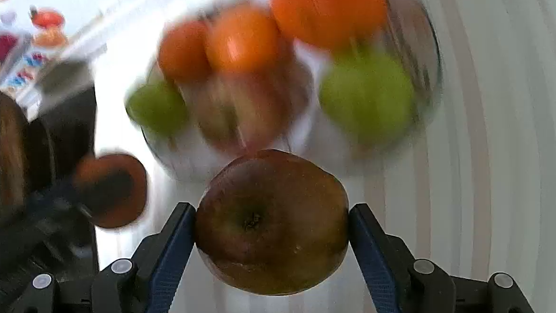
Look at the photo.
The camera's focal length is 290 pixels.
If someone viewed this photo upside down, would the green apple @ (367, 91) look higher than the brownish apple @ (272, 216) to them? no
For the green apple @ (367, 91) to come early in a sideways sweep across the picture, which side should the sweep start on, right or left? right
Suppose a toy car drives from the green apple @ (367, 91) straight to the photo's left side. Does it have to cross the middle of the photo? yes
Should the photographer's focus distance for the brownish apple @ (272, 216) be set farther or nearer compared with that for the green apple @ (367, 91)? nearer
